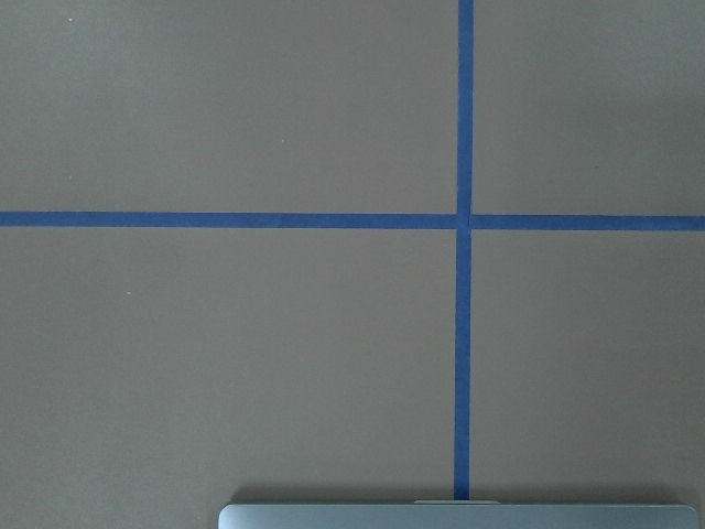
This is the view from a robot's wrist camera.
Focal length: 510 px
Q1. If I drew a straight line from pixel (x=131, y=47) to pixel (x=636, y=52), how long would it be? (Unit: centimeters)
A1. About 33.4 centimeters.

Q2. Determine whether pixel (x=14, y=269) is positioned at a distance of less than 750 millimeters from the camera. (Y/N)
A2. Y.

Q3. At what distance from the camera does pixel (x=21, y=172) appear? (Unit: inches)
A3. About 13.5 inches.

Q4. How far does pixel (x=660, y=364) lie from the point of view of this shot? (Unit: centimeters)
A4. About 33.3 centimeters.

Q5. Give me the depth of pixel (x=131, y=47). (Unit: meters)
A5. About 0.341 meters.

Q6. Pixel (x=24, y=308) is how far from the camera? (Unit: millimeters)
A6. About 343 millimeters.

